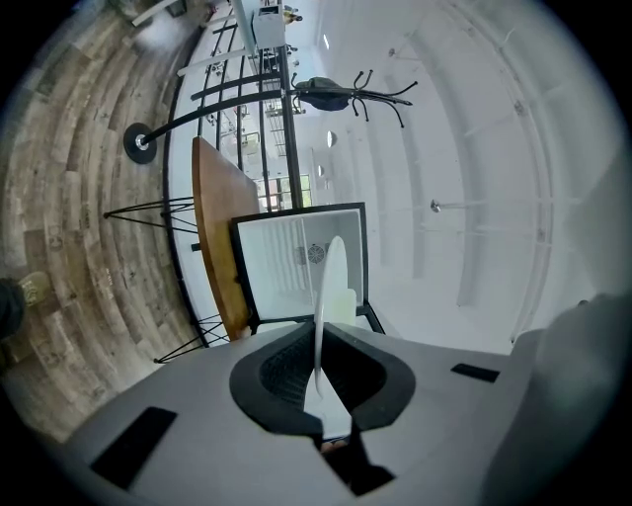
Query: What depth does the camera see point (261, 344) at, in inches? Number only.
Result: 2.8
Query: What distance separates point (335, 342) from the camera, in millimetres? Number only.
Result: 83
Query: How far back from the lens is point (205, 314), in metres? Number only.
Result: 1.238
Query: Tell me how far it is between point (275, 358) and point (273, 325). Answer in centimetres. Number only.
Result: 64.3
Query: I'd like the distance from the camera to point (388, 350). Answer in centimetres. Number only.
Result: 6.3
